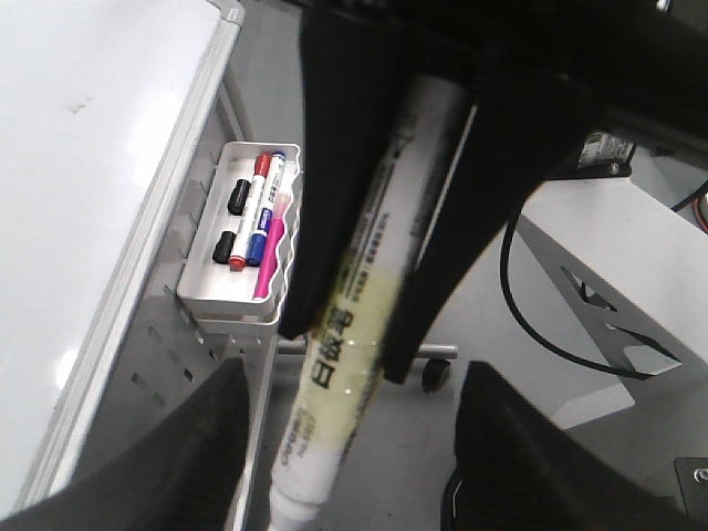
<question>How far would my fingertips travel in a straight line to get to the white marker near (354, 321)?</question>
<answer>1.6 centimeters</answer>
